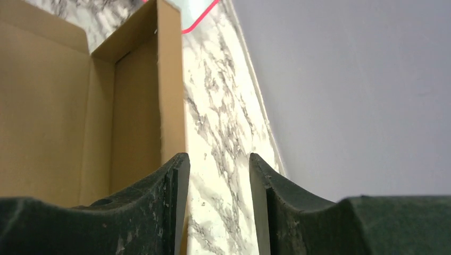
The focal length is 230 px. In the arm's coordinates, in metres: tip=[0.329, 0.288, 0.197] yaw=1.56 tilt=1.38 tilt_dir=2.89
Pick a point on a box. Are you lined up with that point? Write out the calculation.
Box: at (93, 112)
Spot straight below the gripper: (97, 186)
Offset right in the image ≈ -0.022 m
Offset up in the image ≈ 0.083 m
Image right, in the arm's axes = (cos(yaw), sin(yaw)) = (cos(1.56), sin(1.56)) = (0.011, 1.000)
Image up, in the arm's axes = (-sin(yaw), cos(yaw)) = (-1.000, 0.011)
Move = offset right × image right + offset up × image up = -0.022 × (0.011, 1.000) + 0.083 × (-1.000, 0.011) = (-0.083, -0.021) m
New position = tip + move = (0.329, 0.288) + (-0.083, -0.021) = (0.246, 0.267) m
Length of the move = √((-0.083)² + (-0.021)²) = 0.086 m
Lined up (within 0.02 m)? 0.086 ≥ 0.02, so no
